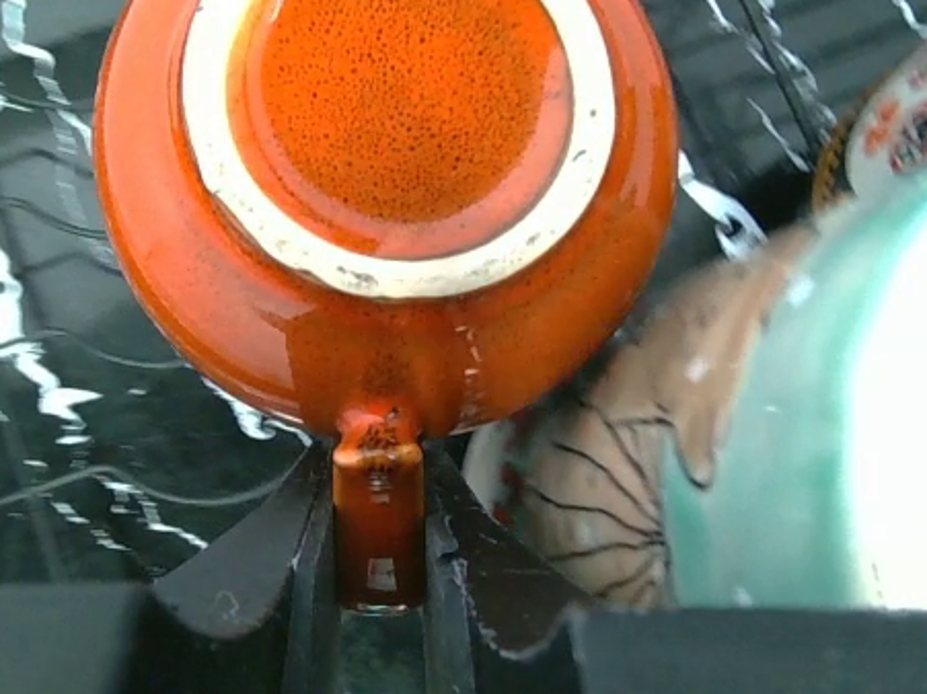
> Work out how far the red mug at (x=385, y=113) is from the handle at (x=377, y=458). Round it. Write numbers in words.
Four centimetres
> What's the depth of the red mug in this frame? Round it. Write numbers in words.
Ten centimetres
